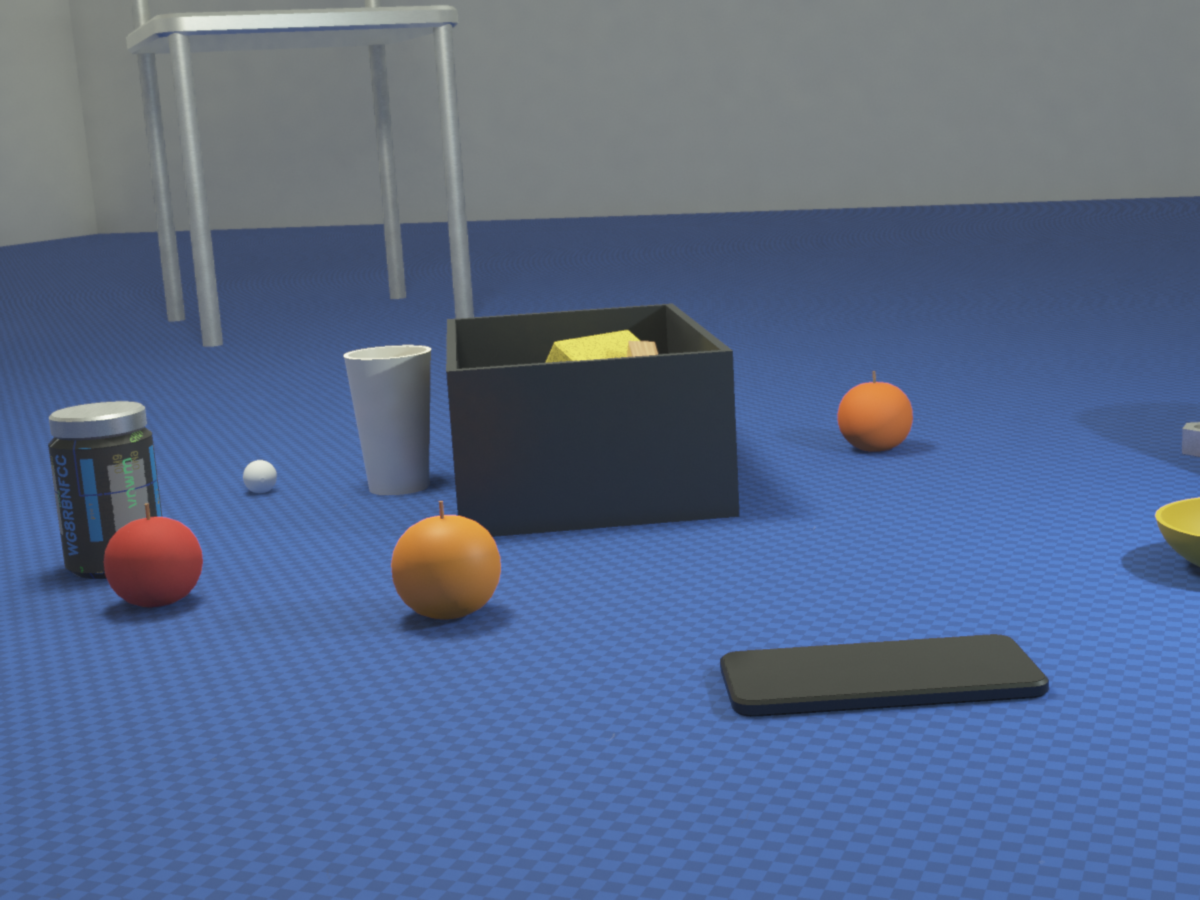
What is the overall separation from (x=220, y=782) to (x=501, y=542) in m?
0.397

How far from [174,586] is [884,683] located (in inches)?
17.73

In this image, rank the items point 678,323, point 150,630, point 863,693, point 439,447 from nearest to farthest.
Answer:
1. point 863,693
2. point 150,630
3. point 678,323
4. point 439,447

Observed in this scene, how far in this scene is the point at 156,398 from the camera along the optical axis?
177.0cm

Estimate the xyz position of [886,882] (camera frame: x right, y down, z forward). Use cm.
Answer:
(10.6, 16.0, 57.1)

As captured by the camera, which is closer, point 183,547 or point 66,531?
point 183,547

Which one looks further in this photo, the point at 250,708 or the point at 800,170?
the point at 800,170

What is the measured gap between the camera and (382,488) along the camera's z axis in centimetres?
122.8

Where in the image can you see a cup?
(392,415)

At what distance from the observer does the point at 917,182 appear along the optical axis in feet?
14.034

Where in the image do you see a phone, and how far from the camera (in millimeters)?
(880,675), 755 millimeters

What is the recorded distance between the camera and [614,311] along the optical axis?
4.448ft

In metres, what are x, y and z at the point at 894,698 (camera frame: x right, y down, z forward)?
(0.140, 0.118, 0.733)

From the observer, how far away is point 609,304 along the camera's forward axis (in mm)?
2415

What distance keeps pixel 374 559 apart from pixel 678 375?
0.245 m

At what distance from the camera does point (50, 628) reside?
3.071 feet

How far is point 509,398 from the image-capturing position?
1066 mm

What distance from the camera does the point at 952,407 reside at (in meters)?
1.445

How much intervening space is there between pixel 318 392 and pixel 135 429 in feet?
2.347
